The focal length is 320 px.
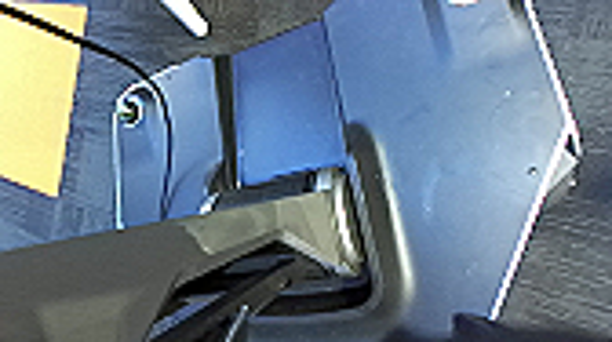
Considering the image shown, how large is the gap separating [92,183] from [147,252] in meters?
1.015

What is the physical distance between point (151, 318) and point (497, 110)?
38.2 centimetres

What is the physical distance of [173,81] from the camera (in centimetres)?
54.3

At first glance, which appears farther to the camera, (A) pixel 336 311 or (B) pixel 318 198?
(A) pixel 336 311

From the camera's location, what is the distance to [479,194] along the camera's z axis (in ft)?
1.144

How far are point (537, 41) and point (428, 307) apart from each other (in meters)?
0.317

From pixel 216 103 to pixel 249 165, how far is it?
4.42 inches

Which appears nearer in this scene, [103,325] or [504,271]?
[103,325]

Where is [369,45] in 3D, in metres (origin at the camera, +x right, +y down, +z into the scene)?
(0.096, -0.170, 0.418)

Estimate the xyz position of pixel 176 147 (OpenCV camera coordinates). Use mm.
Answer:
(-198, -44, 522)

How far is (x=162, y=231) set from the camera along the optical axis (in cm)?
14.1

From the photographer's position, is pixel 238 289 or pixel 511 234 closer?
pixel 238 289

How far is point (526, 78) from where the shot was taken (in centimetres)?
34.5

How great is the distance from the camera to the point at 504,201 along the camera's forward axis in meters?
0.338

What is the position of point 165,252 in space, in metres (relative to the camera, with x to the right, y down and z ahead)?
(-0.058, 0.035, 0.140)

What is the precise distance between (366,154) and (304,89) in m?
0.153

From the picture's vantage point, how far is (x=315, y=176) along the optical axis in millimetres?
353

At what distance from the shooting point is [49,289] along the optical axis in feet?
0.323

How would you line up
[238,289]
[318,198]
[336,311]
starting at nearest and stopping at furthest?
1. [238,289]
2. [318,198]
3. [336,311]

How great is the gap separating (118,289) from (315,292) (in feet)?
1.148

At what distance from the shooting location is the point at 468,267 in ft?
1.130

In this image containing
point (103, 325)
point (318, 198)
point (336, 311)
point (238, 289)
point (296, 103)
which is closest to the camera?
point (103, 325)

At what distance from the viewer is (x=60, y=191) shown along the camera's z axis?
3.368ft
